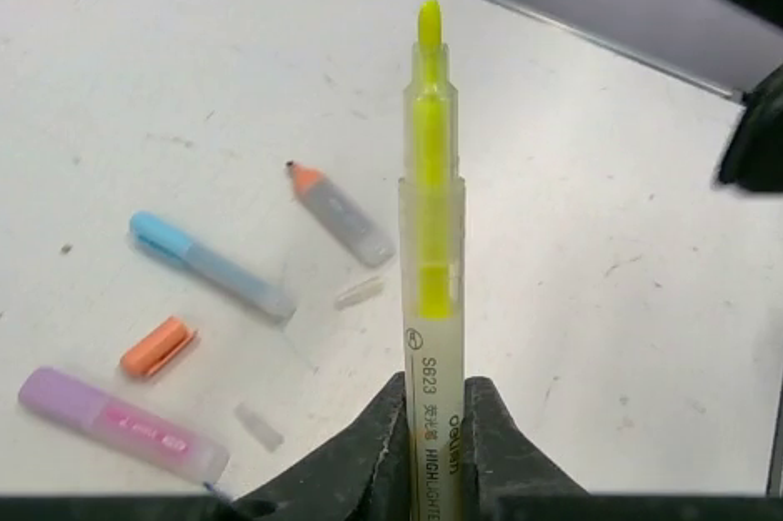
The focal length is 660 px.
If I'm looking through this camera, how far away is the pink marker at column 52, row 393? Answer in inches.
14.2 in

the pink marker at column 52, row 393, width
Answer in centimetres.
2.5 cm

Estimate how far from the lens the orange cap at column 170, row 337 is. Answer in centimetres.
38.5 cm

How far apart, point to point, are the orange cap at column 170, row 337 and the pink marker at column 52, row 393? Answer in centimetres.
6.8 cm

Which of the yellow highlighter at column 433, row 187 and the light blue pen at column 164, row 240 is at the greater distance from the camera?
The light blue pen

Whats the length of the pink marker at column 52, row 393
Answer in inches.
4.7 in

